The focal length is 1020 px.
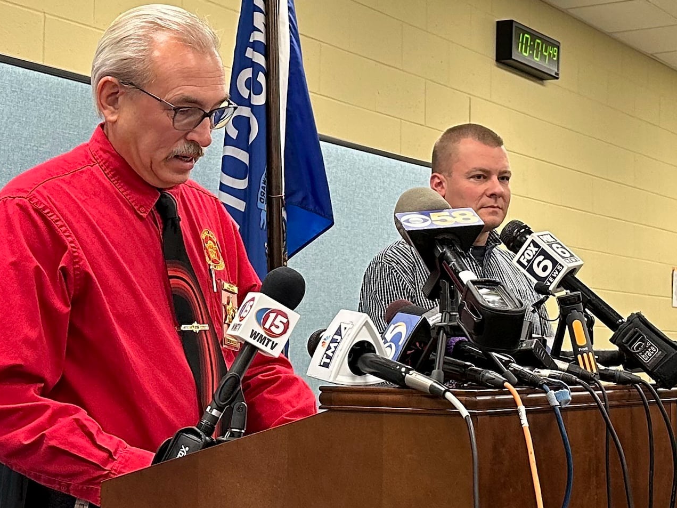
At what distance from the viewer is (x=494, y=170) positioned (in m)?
2.57

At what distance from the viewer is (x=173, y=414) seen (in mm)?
1419

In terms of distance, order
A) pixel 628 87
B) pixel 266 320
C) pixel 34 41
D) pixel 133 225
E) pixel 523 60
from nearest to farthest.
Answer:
pixel 266 320 < pixel 133 225 < pixel 34 41 < pixel 523 60 < pixel 628 87

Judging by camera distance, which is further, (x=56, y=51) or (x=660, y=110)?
(x=660, y=110)

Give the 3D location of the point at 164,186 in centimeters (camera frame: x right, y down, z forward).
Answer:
(-27, -10, 157)

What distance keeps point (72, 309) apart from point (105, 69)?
414 millimetres

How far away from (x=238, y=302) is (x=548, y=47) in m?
3.60

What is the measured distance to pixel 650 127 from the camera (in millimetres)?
5953

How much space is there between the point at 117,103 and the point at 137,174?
0.40 ft

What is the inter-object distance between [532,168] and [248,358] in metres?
3.96

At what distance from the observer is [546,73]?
4922mm

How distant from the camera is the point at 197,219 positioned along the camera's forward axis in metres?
1.68

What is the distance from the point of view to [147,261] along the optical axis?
1492 mm

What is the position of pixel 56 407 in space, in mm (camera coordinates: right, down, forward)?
(-346, 188, 1243)

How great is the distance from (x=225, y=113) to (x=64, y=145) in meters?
1.07

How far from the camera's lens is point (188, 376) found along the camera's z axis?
1.46 metres

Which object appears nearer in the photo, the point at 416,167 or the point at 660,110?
the point at 416,167

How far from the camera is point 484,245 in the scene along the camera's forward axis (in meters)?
2.43

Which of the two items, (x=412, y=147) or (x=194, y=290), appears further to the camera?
(x=412, y=147)

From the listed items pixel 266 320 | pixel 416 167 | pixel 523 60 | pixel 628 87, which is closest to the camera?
pixel 266 320

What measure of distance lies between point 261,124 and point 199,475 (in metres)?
1.62

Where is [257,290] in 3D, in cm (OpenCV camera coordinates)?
(-14, 6, 174)

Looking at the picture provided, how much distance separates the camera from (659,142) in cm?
605
